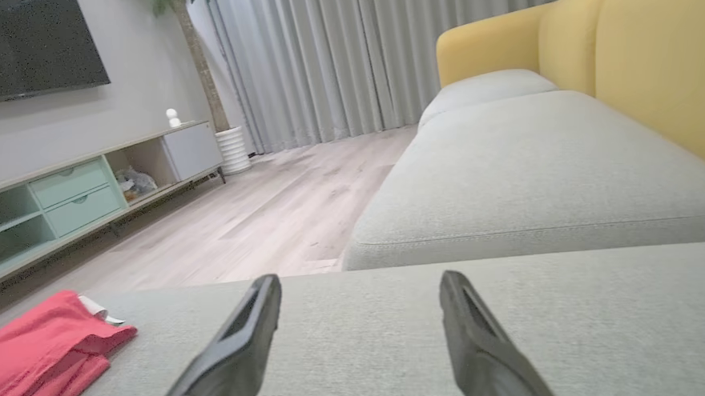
Identify whichever of the spot at pixel (326,124) and the spot at pixel (557,62) lies farther from the camera.

The spot at pixel (326,124).

Identify whichever of the spot at pixel (328,247) and the low TV cabinet located at (41,206) lies farther from the camera.

The low TV cabinet located at (41,206).

Identify whichever of the spot at pixel (255,344) and the spot at pixel (540,351) lies farther from the camera.

The spot at pixel (540,351).

Identify whichever of the spot at pixel (374,71) and the spot at pixel (150,30) lies farther from the camera.

The spot at pixel (374,71).

